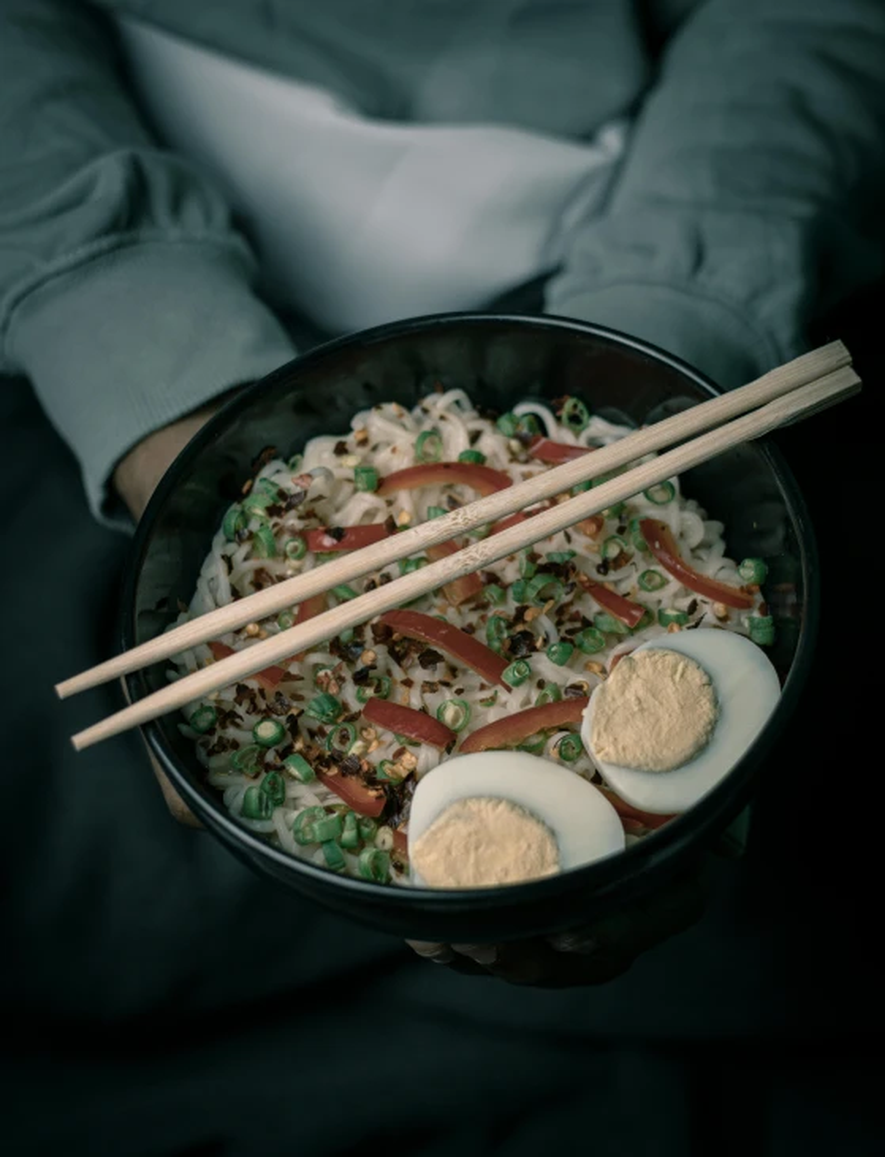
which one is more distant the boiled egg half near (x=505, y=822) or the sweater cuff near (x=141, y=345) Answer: The sweater cuff
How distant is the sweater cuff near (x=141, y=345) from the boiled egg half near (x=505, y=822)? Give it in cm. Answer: 20.5 cm
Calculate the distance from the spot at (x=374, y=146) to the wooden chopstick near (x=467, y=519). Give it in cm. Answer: 19.5 cm
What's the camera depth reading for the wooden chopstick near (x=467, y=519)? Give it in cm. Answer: 38.1 cm
